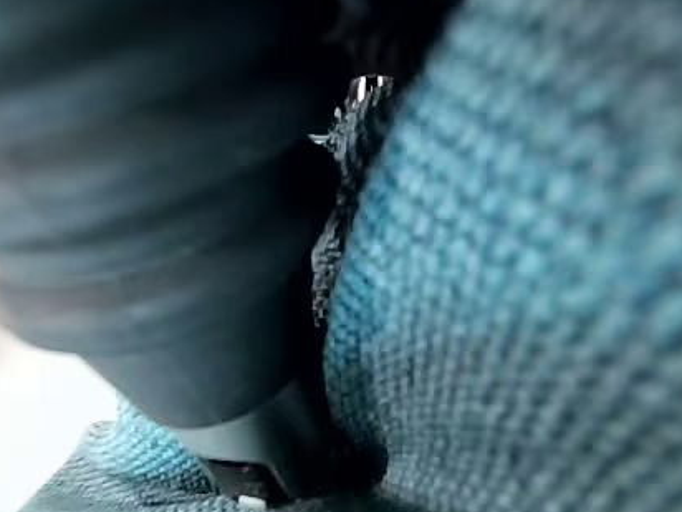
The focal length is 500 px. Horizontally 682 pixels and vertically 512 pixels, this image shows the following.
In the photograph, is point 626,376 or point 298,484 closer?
point 626,376

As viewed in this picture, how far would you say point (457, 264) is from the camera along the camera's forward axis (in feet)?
0.147

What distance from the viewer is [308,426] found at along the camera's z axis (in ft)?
0.216

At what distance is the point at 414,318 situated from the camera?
0.050 meters

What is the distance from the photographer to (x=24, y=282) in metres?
0.052

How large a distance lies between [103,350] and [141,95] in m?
0.027

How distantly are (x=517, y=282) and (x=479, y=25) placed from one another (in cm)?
2.1

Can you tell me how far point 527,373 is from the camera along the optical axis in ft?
0.136

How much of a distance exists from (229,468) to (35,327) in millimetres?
30

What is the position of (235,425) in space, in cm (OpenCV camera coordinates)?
(-1.3, 2.1, 6.2)

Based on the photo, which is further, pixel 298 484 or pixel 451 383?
pixel 298 484

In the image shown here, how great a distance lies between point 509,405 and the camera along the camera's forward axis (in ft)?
0.144

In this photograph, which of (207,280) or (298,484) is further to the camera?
(298,484)

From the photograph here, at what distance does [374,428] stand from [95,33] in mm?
50

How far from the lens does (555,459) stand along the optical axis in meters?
0.041

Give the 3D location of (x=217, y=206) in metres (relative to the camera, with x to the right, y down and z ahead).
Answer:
(-0.011, -0.004, 0.046)

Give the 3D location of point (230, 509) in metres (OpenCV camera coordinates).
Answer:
(-0.016, 0.037, 0.073)

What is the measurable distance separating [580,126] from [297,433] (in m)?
0.050

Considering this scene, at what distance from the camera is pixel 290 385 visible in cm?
6.2

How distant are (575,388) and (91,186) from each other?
1.64 inches

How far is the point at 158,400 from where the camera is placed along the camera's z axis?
0.191ft
